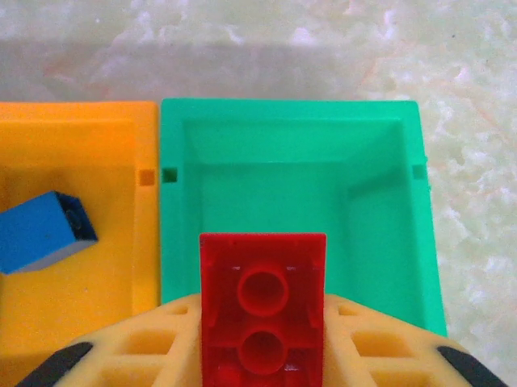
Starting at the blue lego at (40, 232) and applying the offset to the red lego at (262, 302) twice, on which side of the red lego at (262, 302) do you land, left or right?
right
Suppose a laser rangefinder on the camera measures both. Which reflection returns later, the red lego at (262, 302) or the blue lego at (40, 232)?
the blue lego
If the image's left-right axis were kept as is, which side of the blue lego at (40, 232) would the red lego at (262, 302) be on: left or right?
right
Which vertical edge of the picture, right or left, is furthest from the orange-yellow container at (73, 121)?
right
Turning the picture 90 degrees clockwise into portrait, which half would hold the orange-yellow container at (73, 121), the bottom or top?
top
